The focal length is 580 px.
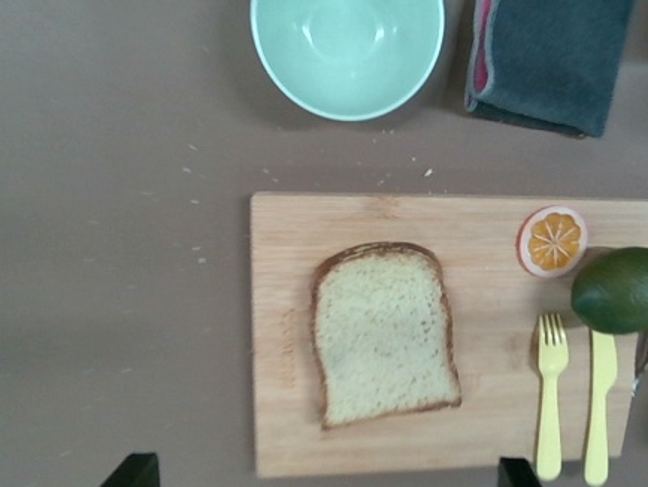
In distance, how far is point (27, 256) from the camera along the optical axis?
0.439 metres

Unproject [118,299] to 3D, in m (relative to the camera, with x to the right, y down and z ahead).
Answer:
(-0.155, 0.043, 0.451)

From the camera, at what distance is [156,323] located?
45.8cm

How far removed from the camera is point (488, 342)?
46.2 centimetres

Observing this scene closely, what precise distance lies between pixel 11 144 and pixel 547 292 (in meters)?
0.412

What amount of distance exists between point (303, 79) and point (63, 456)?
35.7 cm

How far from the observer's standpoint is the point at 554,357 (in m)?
0.457

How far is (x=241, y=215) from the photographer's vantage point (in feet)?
1.446

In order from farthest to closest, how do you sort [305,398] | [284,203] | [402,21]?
[305,398], [284,203], [402,21]

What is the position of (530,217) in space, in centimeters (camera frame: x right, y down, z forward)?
(16.0, -2.0, 43.4)

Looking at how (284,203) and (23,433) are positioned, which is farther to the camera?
(23,433)

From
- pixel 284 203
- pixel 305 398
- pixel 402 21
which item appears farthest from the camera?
pixel 305 398

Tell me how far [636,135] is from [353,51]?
0.236 meters

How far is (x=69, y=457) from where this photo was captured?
482 mm

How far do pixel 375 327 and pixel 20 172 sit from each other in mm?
280

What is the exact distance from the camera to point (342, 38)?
40.2cm

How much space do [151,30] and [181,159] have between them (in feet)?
0.288

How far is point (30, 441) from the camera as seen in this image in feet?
1.562

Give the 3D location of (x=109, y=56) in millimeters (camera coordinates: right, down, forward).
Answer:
(-145, -127, 409)

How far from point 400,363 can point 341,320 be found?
0.203ft

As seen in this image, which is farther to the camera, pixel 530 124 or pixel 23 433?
pixel 23 433

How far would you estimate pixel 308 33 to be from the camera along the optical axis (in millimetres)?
396
